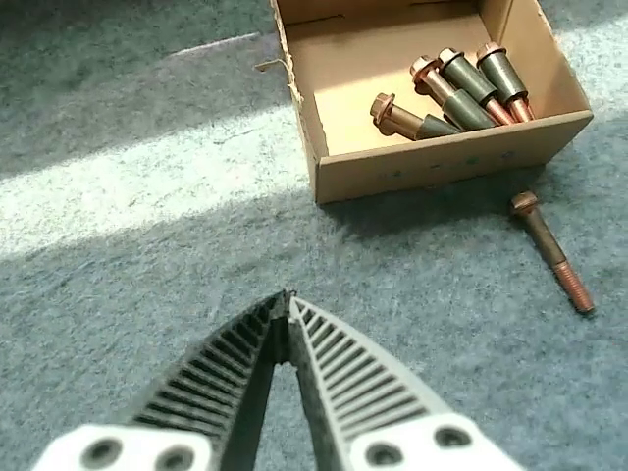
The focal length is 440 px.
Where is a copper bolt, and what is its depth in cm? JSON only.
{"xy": [524, 205], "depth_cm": 25.8}
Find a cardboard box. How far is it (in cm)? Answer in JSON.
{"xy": [349, 49], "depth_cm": 31.7}
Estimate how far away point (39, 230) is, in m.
0.27
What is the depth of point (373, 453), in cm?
7.4
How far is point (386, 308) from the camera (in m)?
0.25
